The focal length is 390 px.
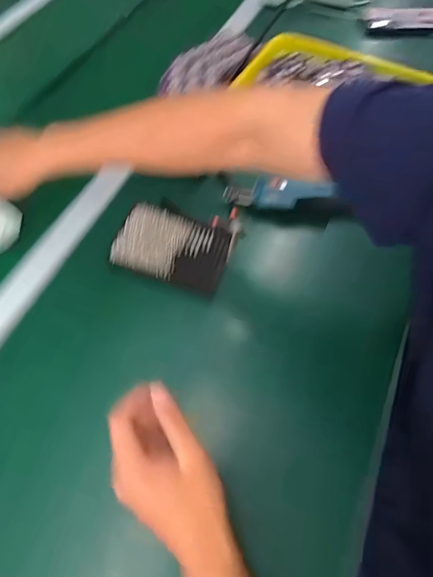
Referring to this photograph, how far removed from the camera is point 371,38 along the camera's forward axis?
73.7cm

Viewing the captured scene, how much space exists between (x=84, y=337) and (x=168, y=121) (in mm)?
309

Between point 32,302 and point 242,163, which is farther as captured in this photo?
point 32,302

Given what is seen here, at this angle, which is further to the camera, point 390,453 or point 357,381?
point 357,381

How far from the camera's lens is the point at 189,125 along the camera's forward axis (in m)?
0.357

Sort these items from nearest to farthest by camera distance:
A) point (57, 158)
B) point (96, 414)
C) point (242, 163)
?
point (242, 163) < point (57, 158) < point (96, 414)

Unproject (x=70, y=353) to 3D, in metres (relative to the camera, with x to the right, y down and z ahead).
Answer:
(-0.197, 0.085, 0.514)

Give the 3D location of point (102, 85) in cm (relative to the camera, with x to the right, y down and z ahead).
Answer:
(-35.0, -62.6, 111.0)

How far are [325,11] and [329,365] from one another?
67.1 cm

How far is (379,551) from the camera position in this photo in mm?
435

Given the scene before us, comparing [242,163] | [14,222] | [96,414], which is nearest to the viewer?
[242,163]

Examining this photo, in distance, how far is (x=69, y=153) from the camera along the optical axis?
0.405 metres

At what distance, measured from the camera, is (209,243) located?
0.485m

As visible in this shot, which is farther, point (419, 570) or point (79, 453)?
point (79, 453)

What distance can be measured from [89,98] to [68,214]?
87.6 centimetres

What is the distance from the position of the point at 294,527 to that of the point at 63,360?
34.2cm

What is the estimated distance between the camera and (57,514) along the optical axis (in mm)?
442

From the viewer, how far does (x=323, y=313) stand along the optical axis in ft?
1.722

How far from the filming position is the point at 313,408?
54.3 cm

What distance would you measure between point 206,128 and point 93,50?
0.865 metres

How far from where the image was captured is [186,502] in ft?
1.020

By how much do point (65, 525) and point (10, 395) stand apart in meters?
0.158

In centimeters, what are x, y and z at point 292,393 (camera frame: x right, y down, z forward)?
(9.5, 13.4, 54.6)
